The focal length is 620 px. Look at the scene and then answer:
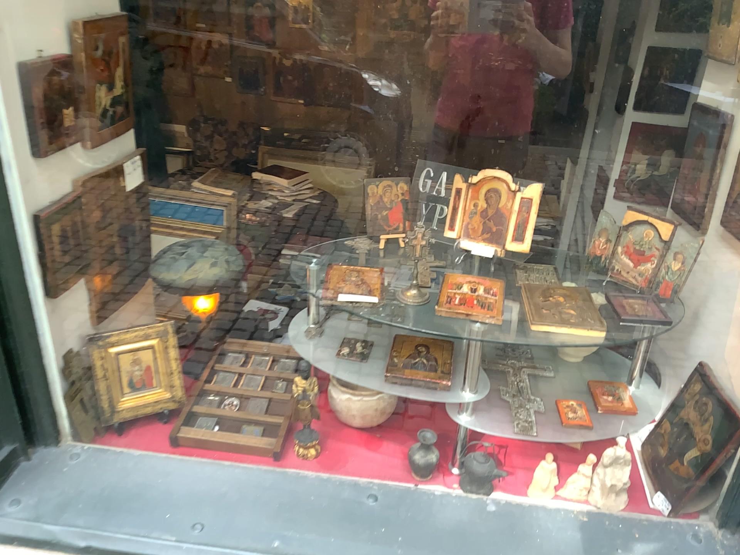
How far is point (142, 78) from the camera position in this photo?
1.02 meters

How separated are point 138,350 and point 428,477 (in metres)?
0.75

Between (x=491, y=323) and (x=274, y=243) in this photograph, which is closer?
(x=274, y=243)

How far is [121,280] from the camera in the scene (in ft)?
5.20

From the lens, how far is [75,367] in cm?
141

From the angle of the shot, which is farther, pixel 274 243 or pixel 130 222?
pixel 130 222

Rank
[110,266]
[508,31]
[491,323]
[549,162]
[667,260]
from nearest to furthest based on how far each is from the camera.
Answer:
1. [508,31]
2. [549,162]
3. [491,323]
4. [667,260]
5. [110,266]

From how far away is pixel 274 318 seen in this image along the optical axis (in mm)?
1979

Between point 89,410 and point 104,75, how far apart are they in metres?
0.76

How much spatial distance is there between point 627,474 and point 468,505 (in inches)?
14.3

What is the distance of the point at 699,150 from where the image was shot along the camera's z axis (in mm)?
1030

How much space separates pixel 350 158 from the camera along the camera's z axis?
1046 mm

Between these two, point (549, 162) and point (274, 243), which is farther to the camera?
point (274, 243)

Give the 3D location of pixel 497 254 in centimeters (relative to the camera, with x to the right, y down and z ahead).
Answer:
(25, -4, 115)

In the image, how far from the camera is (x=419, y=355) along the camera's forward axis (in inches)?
56.5

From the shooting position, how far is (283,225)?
1.12 metres

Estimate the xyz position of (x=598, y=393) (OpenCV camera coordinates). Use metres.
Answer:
(0.54, 0.26, 1.41)

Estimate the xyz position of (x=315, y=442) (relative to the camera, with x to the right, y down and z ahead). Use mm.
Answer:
(-114, 386, 1444)

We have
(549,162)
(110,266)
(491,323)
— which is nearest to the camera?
(549,162)

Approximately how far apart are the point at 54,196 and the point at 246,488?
73 centimetres

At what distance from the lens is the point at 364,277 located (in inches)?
54.7

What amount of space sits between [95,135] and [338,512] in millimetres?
968

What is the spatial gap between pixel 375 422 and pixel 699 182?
0.89m
